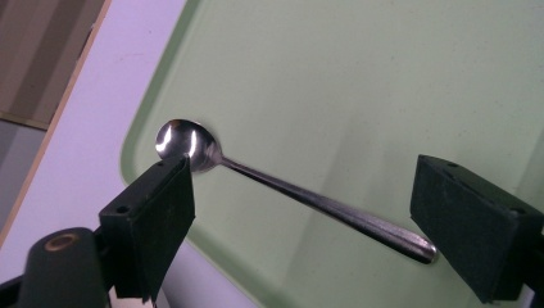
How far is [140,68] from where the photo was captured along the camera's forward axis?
277 millimetres

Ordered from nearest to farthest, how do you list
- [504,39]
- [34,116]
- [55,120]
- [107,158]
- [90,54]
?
[504,39]
[107,158]
[90,54]
[55,120]
[34,116]

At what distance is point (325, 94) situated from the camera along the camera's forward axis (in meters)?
0.155

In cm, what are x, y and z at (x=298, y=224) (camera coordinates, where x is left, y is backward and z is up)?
(-1.4, -14.5, -3.7)

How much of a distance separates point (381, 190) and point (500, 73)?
68 mm

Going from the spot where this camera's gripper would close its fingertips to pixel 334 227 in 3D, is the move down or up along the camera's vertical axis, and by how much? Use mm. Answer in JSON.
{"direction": "down", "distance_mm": 30}

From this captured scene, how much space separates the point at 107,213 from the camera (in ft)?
0.207

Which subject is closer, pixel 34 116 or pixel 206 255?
pixel 206 255

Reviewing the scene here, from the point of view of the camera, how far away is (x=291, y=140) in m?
0.160

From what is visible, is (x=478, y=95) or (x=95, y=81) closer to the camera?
(x=478, y=95)

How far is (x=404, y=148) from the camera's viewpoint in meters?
0.127

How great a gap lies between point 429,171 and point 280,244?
0.286 ft

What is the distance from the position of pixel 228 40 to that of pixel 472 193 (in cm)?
19.2

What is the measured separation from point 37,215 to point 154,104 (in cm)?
22.6

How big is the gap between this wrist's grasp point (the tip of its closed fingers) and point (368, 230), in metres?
0.046

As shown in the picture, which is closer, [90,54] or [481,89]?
[481,89]

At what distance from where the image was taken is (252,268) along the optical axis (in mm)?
153

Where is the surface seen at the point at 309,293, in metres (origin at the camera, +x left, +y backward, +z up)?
(-0.019, -0.133, -0.068)

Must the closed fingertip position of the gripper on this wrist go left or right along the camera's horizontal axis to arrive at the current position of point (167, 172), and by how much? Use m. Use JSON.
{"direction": "left", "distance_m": 0.043}

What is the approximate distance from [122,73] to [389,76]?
0.274 m

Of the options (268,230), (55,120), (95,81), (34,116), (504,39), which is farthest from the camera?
(34,116)

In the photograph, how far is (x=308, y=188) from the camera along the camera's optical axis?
0.147 metres

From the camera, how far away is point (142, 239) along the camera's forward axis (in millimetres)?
66

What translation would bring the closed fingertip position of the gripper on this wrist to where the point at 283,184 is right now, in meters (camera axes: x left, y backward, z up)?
(0.004, -0.043, -0.011)

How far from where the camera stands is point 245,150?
176 mm

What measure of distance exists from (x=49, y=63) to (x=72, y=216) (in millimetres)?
1139

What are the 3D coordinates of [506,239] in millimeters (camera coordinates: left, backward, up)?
(-52, -61, -19)
